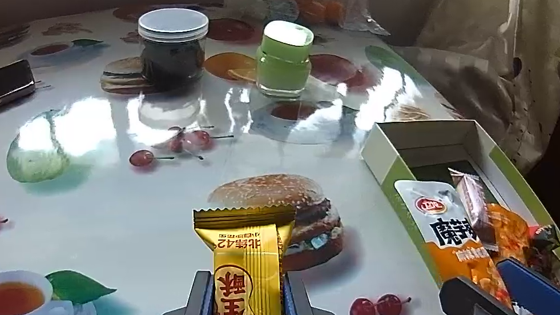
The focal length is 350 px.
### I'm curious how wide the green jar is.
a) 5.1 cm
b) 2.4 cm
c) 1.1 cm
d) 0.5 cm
a)

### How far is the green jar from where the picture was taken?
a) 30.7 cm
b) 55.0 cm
a)

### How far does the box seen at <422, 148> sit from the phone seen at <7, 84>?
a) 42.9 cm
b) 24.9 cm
a)

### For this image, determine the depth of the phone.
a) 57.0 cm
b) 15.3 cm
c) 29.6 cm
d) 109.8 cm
c)

